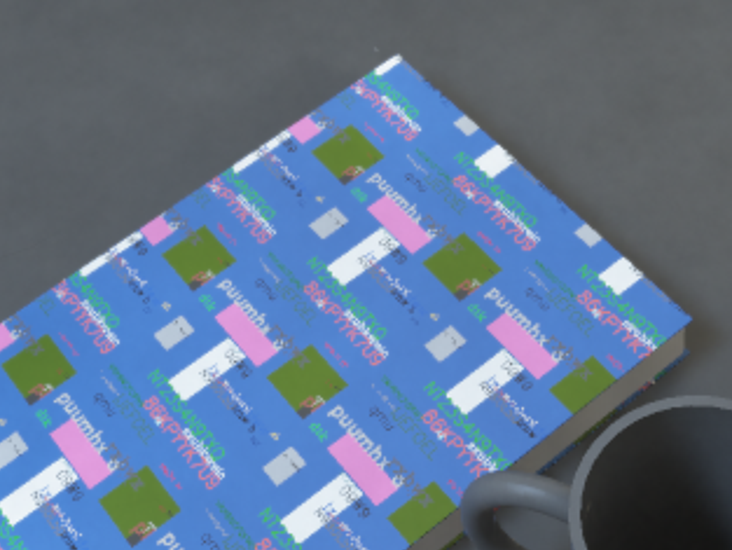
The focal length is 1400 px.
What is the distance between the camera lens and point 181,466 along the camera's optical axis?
1.565 ft

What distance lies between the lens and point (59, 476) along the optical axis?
48.2 centimetres

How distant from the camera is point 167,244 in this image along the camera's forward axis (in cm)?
52.8

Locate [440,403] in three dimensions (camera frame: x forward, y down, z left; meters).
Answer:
(0.474, 0.044, -0.025)

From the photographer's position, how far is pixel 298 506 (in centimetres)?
46.2

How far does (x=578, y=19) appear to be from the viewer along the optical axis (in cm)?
58.9

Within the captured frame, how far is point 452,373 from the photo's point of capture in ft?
1.574

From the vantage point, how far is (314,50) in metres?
0.603

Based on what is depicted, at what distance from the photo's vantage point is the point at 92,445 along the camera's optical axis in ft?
1.597

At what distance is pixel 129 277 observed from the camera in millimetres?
523

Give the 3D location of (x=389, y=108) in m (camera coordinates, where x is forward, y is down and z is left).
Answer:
(0.547, -0.065, -0.009)
